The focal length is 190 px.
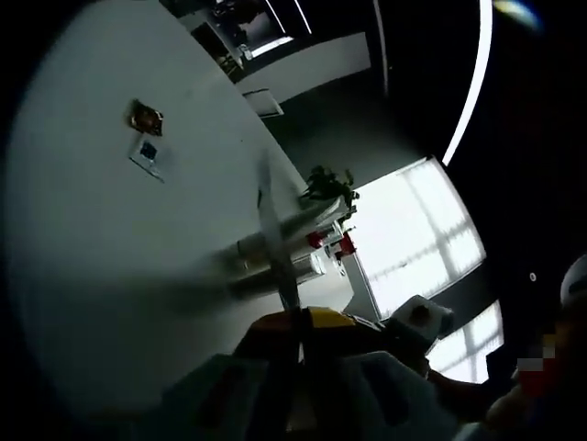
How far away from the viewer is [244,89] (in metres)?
2.269

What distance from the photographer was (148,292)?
5.10 inches

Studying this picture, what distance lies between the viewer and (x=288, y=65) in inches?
82.72

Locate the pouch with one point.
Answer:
(275,241)

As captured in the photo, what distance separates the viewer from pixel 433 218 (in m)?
2.186

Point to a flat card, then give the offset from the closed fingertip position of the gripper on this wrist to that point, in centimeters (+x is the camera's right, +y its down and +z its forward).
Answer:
(146,155), offset (-19.1, -13.2, 5.9)

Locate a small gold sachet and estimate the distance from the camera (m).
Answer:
(146, 118), 0.190 m

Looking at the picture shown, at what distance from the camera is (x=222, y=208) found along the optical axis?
0.323 m

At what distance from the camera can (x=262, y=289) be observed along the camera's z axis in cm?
24.9

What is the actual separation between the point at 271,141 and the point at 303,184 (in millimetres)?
578

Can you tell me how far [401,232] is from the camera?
7.578 feet

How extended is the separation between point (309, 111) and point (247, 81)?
1352mm

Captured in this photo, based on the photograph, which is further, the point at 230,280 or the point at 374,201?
the point at 374,201

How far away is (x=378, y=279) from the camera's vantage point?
7.389 feet

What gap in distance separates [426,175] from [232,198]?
294.0 cm

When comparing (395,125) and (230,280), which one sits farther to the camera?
(395,125)

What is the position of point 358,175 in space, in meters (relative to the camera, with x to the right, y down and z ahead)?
(0.882, -0.624, 2.636)

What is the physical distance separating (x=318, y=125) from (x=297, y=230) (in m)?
3.231

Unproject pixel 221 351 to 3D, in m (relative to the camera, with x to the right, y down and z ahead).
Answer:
(-0.087, 0.152, 0.173)

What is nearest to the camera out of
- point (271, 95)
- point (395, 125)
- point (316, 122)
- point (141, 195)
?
point (141, 195)

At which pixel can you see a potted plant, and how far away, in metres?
(328, 185), 1.059 metres
